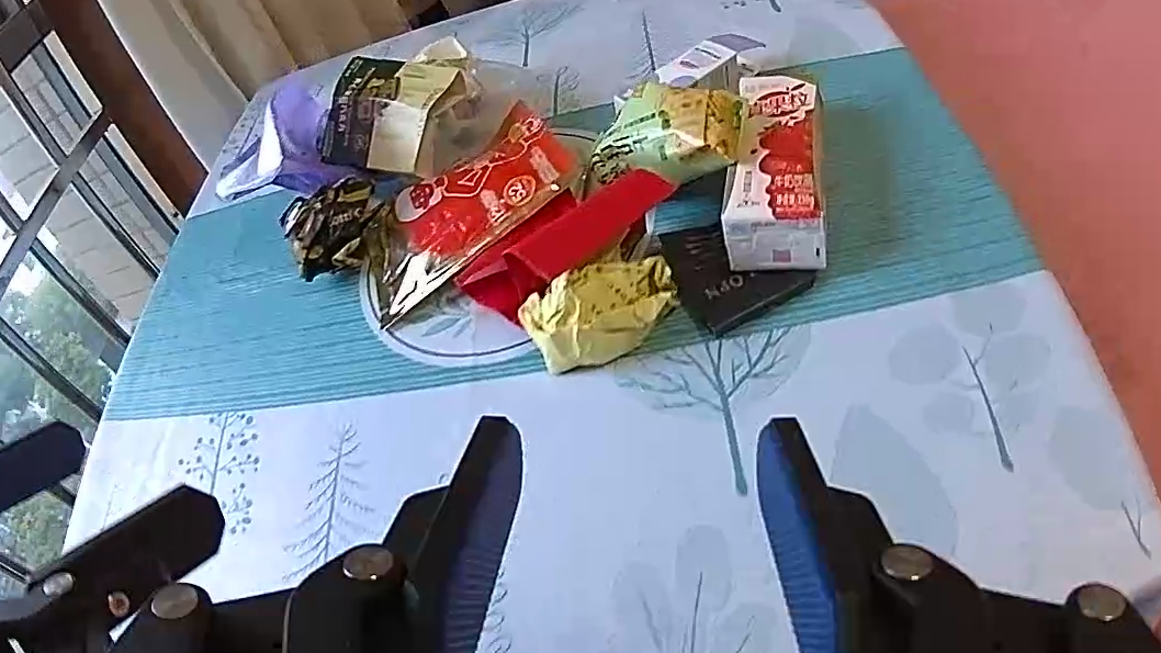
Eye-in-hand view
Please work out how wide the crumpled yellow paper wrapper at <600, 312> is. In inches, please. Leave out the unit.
2.1

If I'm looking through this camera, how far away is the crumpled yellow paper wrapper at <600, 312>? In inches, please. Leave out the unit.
13.9

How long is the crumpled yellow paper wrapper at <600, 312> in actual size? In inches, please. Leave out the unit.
3.3

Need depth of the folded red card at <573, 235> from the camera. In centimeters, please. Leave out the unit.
37.2

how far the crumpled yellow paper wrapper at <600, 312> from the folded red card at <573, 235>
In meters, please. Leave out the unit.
0.048

